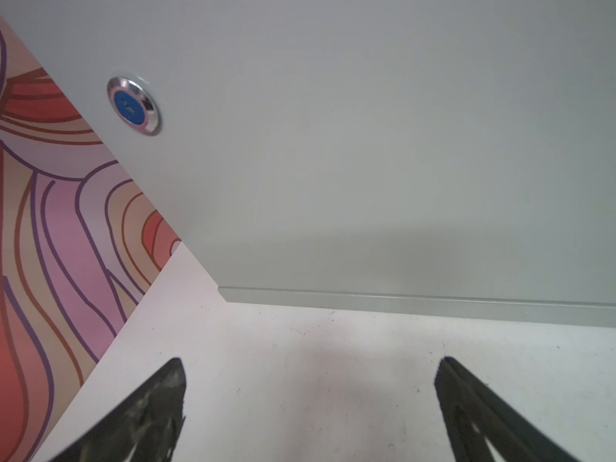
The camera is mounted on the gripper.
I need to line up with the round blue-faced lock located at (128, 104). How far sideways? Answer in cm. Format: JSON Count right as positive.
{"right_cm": -9.0}

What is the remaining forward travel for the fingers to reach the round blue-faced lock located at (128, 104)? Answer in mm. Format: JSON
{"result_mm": 81}

